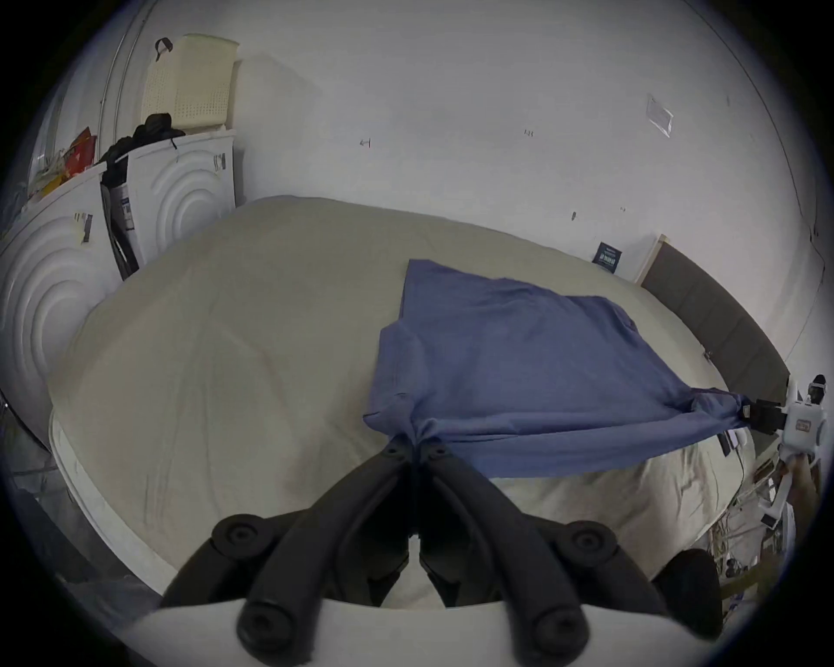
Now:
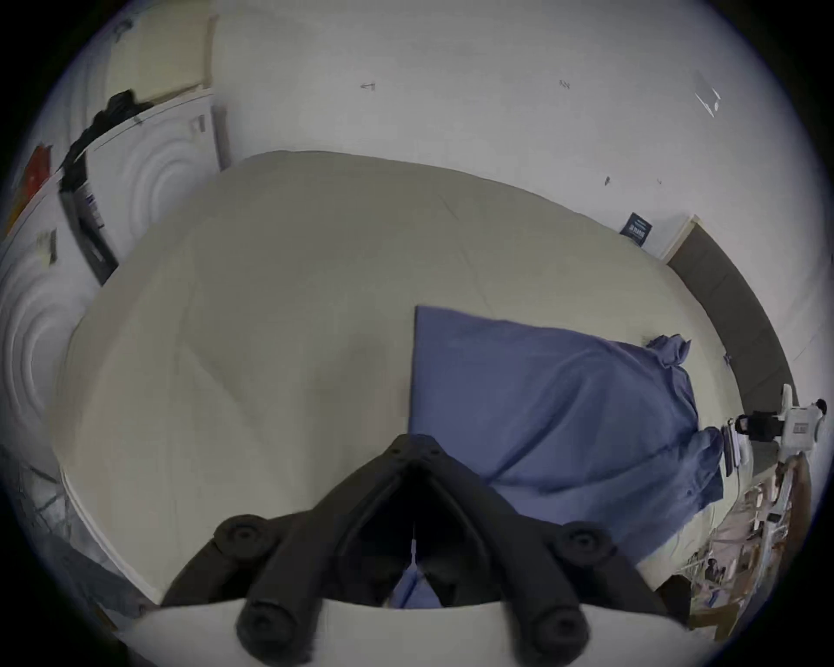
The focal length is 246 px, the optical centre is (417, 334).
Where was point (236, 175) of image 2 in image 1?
[251, 207]
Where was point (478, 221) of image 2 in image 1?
[454, 250]
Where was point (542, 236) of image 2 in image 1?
[509, 261]
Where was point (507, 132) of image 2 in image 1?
[480, 180]
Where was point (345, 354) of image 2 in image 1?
[346, 323]
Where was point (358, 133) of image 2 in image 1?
[355, 184]
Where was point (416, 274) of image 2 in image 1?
[401, 280]
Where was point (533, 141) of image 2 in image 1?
[503, 186]
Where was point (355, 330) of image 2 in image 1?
[354, 309]
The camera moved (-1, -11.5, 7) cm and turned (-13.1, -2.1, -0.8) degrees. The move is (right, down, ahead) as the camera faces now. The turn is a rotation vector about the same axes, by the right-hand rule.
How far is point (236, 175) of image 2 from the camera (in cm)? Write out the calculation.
Match in image 1: (251, 207)
Lens distortion: too large to triangulate
Depth ≈ 52.9 cm
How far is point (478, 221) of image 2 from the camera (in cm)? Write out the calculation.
Match in image 1: (454, 250)
Lens distortion: too large to triangulate
Depth ≈ 49.8 cm
